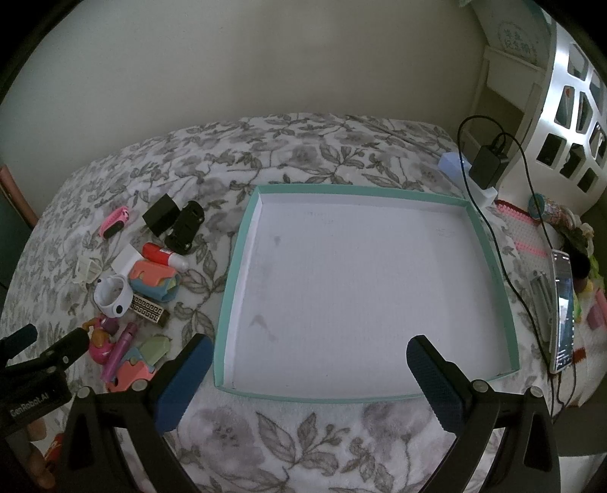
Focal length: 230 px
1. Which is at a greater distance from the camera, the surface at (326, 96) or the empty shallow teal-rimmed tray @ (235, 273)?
surface at (326, 96)
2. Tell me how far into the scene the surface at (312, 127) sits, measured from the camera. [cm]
41.6
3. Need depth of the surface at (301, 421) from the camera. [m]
0.172
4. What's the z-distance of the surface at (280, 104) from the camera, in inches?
18.4
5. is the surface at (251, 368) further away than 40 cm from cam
No.
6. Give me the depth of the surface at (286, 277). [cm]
24.3
